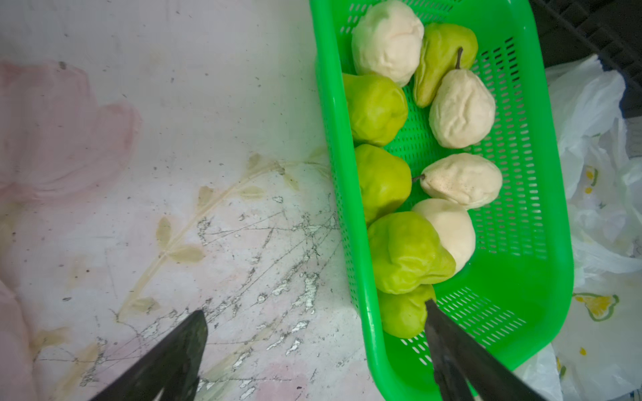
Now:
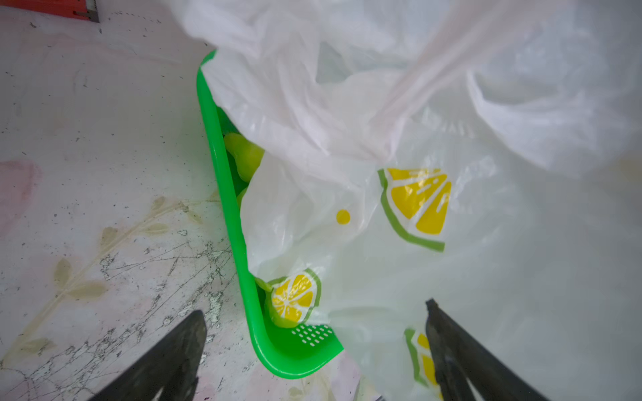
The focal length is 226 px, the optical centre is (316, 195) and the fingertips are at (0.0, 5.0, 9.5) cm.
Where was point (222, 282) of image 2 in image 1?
[318, 262]
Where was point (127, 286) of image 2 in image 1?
[223, 254]
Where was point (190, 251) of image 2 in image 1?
[286, 222]
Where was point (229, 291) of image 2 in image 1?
[326, 274]
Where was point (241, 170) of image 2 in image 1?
[356, 123]
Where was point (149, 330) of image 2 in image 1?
[244, 305]
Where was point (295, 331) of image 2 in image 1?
[407, 341]
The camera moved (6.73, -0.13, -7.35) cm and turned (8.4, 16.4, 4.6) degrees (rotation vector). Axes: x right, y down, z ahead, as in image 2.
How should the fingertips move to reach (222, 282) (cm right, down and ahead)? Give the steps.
In image 1: (318, 262)
Lens distortion: small
Without the rotation = (318, 262) rotated by (-8.4, -16.4, -4.6) degrees = (257, 306)
Parallax in x = 257 − 222 = 35 px
Pixels from centre = 257 − 316 = -59 px
Depth = (focal length × move right − pixels from centre × move ahead) / parallax = (226 × 6.73 − (-59) × (-7.35)) / 35 = (1520.98 − 433.65) / 35 = 1087.33 / 35 = 31.1 cm
Right of the camera ≈ -12.9 cm
Down from the camera ≈ 11.3 cm
From the fingertips = (right, down, depth) − fingertips = (-12.9, 11.3, 31.1) − (0.0, 5.0, 9.5) = (-12.9, 6.3, 21.6) cm
Between the fingers? no
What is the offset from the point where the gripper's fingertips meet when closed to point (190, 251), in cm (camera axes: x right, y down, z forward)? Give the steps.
In image 1: (286, 222)
Lens distortion: small
Without the rotation = (286, 222) rotated by (-8.4, -16.4, -4.6) degrees = (217, 266)
Parallax in x = 217 − 190 = 27 px
Pixels from centre = 217 − 316 = -99 px
Depth = (focal length × move right − pixels from centre × move ahead) / parallax = (226 × 6.73 − (-99) × (-7.35)) / 27 = (1520.98 − 727.65) / 27 = 793.33 / 27 = 29.4 cm
Right of the camera ≈ -16.4 cm
Down from the camera ≈ 6.8 cm
From the fingertips = (right, down, depth) − fingertips = (-16.4, 6.8, 29.4) − (0.0, 5.0, 9.5) = (-16.4, 1.8, 19.9) cm
Between the fingers? no
